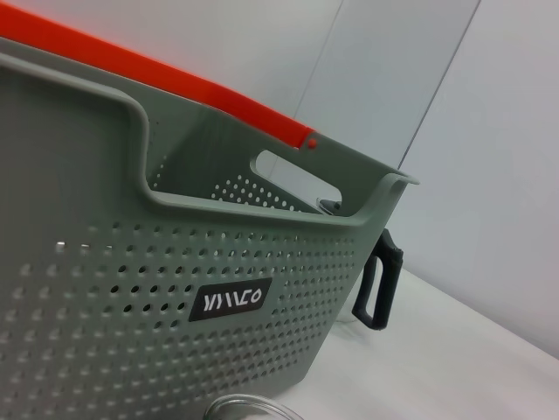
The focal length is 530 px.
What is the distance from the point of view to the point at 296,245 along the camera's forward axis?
1.041 feet

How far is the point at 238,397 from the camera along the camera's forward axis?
1.030 feet

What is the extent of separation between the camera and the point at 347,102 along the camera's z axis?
756mm

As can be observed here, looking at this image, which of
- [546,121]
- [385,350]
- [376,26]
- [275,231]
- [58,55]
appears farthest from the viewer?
[546,121]

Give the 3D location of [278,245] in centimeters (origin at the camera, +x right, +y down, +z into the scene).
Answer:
(0.2, 1.8, 30.3)

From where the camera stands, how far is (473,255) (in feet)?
3.029

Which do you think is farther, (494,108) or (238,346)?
(494,108)

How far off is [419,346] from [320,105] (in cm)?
33.4

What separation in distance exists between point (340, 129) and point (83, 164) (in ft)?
2.004

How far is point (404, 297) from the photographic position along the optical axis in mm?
815

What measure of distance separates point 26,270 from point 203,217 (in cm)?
7.7

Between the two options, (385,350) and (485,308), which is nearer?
(385,350)

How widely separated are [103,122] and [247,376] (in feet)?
0.705

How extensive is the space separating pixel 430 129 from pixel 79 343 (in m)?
0.841

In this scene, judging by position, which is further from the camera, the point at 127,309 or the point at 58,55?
the point at 58,55

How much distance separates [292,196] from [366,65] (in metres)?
0.331

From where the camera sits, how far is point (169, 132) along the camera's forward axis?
52.2 cm

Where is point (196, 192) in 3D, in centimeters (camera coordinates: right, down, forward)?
(-8.0, -2.2, 55.2)

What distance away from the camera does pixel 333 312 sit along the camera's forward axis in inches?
16.23

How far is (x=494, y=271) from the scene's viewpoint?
90.5cm

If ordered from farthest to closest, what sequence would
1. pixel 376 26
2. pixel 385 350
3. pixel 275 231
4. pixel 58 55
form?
pixel 376 26 > pixel 385 350 > pixel 58 55 > pixel 275 231

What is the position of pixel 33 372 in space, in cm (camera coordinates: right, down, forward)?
(-10.2, 6.7, 22.7)

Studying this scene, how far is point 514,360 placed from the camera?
74.5cm
